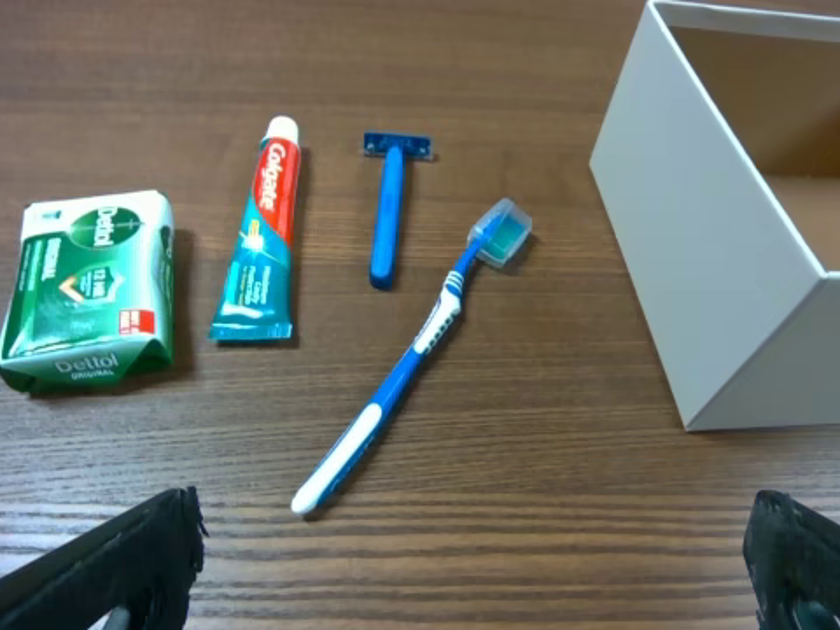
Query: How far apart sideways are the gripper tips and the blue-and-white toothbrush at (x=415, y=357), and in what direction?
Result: left: 2.7 cm
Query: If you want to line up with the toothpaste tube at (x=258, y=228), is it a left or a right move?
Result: left
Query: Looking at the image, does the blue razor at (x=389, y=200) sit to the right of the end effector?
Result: no
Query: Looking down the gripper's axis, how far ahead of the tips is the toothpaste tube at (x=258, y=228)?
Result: 18.9 cm
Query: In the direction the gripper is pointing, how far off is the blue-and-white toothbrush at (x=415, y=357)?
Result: 14.1 cm
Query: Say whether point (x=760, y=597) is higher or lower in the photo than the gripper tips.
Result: lower
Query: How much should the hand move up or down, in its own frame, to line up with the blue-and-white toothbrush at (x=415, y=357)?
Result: down: 5.1 cm
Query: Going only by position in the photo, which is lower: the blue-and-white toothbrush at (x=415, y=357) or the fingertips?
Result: the fingertips
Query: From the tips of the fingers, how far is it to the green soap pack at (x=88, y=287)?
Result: 20.5 cm
